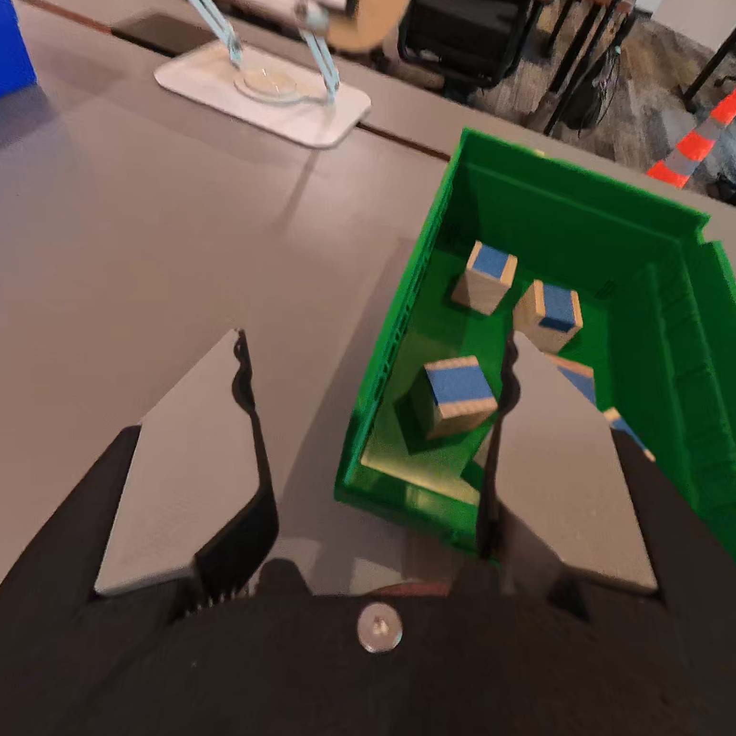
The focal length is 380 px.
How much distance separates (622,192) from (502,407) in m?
0.303

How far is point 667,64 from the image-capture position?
12.447 feet

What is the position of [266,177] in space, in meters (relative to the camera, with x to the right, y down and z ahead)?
(-0.101, -0.193, 0.389)

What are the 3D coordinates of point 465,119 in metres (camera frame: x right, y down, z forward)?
(0.141, -0.357, 0.544)

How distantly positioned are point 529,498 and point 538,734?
35mm

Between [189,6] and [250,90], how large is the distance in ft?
0.875

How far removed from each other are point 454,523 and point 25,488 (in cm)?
22.4

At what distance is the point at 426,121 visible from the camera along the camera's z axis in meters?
0.519

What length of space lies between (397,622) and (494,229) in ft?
1.212

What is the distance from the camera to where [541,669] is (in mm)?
46

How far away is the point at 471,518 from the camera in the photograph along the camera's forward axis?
18.8cm

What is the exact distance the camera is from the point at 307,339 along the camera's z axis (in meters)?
0.293

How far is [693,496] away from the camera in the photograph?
0.218 meters

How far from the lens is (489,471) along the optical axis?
0.077 m

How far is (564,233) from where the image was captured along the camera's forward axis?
343mm

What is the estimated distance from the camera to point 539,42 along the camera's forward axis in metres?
3.348

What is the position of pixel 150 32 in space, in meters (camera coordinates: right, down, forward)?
(-0.284, -0.442, 0.508)

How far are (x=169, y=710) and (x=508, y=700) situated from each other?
3.8 centimetres
